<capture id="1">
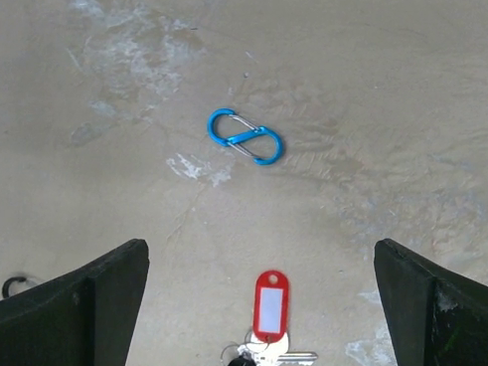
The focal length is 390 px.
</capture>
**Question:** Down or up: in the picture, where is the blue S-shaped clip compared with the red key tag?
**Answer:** up

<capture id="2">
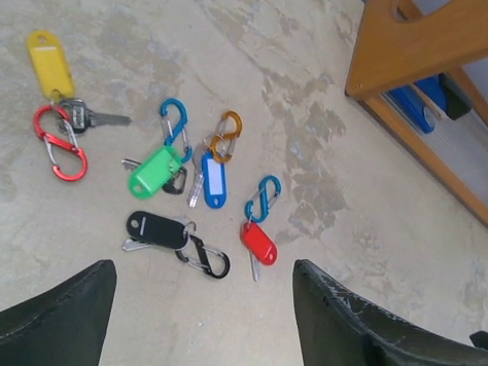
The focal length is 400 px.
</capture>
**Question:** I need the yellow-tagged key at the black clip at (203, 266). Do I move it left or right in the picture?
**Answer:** right

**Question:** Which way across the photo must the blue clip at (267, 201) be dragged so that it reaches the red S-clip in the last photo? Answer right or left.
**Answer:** left

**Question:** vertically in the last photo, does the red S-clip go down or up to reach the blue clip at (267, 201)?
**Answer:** down

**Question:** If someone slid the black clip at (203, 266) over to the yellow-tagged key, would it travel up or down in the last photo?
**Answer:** up

